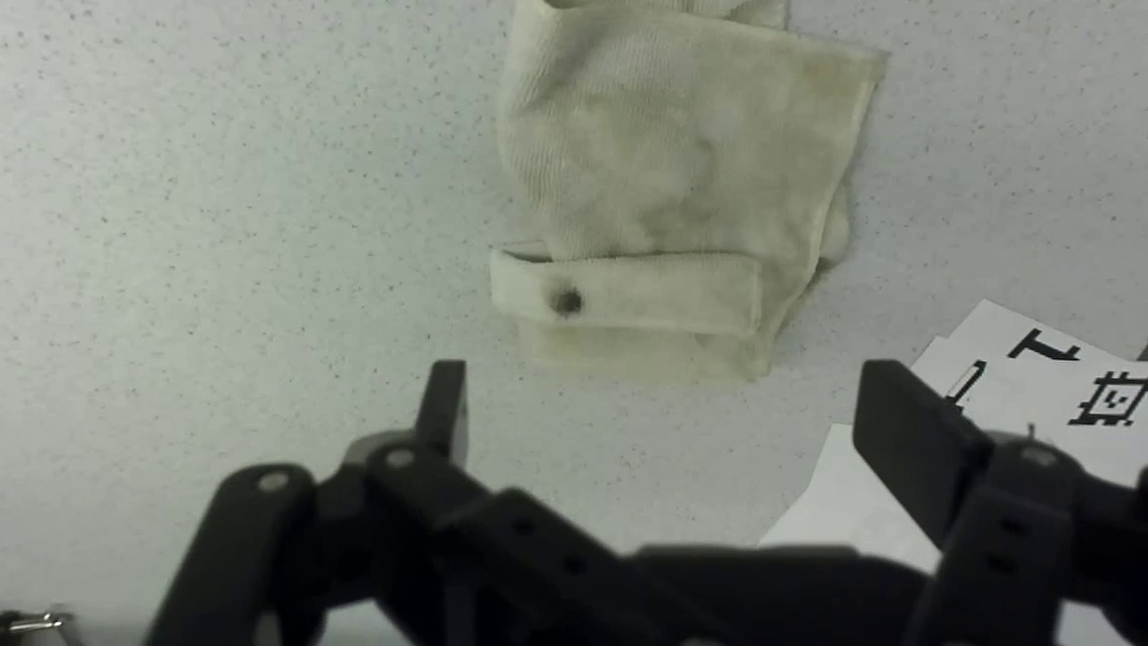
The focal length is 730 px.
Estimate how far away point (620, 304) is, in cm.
36.6
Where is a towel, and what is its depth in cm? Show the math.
Position in the image: (672, 141)
Opposite edges: (498, 142), (852, 161)
Size in pixels = sqrt((852 - 498)**2 + (161 - 142)**2) = 355 px
Physical size ~ 15.6 cm
Depth = focal length * physical size / size in pixels = 730 * 15.6 / 355 = 32.1 cm
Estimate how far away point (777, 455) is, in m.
0.438
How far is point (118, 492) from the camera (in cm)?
43.4
